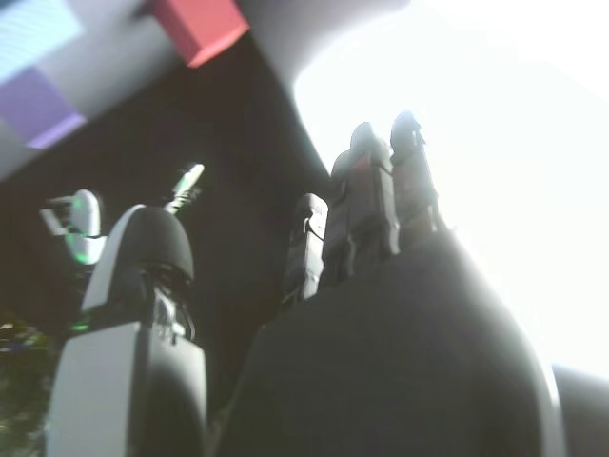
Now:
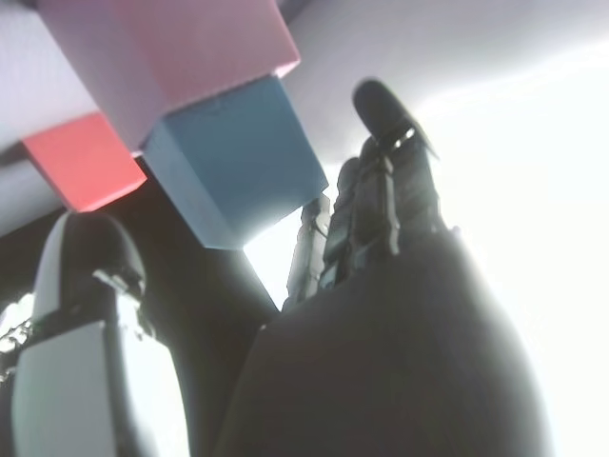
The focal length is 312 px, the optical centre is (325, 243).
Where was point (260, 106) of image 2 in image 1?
out of view
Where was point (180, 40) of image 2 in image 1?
out of view
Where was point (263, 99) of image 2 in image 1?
out of view
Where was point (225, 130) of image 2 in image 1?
out of view
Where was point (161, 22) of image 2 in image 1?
out of view
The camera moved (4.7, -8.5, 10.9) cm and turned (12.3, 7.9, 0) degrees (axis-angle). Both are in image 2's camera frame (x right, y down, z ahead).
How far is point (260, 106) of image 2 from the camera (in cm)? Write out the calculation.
In image 1: out of view, so can't triangulate
Depth by eye ≈ 13.4 cm
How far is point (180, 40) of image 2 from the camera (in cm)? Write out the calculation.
In image 1: out of view, so can't triangulate
Depth by eye ≈ 10.8 cm
